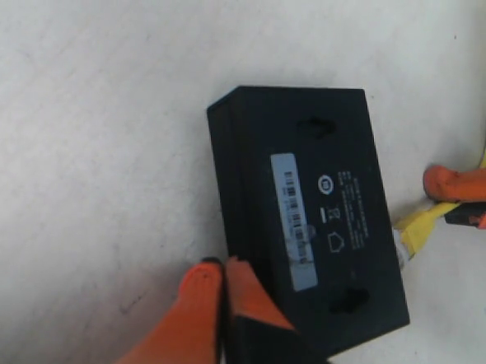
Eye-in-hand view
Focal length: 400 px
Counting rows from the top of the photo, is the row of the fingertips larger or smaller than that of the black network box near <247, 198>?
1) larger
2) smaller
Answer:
1) larger
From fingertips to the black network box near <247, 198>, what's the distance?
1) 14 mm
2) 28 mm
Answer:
2) 28 mm
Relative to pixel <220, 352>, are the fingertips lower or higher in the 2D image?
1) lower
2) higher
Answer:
2) higher
